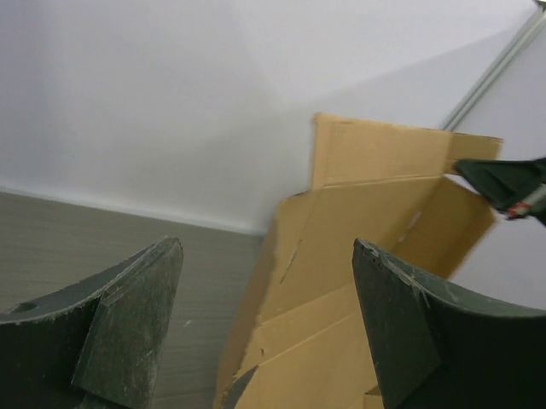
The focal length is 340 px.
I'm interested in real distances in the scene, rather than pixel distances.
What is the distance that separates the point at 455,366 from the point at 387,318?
39 millimetres

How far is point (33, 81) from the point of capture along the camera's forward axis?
65.9 centimetres

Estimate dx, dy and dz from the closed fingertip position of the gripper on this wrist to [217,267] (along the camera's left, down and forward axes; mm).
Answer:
(147, 145, 737)

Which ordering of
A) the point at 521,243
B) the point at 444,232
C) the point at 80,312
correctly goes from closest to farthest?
1. the point at 80,312
2. the point at 444,232
3. the point at 521,243

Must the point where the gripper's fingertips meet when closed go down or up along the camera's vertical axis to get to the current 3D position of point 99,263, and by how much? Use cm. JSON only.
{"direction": "down", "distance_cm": 10.6}

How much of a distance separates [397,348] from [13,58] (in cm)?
81.3

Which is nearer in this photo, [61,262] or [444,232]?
[444,232]

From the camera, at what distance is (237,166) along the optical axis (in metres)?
0.94

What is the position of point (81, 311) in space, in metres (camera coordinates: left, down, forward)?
(0.042, 0.023, 0.072)

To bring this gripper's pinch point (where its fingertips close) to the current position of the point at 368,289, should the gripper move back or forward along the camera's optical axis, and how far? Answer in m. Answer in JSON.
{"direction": "back", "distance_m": 0.021}

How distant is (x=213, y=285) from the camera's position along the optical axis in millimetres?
833

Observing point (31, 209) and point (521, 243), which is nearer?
point (31, 209)

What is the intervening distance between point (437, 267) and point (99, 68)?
2.380 ft

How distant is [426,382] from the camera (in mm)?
81

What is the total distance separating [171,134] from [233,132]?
0.16 metres

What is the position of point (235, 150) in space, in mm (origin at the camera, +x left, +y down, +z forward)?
(102, -151, 903)

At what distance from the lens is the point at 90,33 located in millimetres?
637

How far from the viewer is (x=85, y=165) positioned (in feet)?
2.63

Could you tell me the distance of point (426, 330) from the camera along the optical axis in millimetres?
81

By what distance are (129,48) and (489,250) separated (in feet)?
3.29

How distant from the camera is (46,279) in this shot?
638mm

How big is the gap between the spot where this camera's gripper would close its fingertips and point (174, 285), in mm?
42

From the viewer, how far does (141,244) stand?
0.82 meters

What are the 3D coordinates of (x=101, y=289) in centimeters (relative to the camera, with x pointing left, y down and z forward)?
(4.6, 2.2, 8.8)

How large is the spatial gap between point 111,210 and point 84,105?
27.2 centimetres

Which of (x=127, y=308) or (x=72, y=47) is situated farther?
(x=72, y=47)

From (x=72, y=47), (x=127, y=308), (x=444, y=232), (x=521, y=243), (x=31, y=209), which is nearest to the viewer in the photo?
(x=127, y=308)
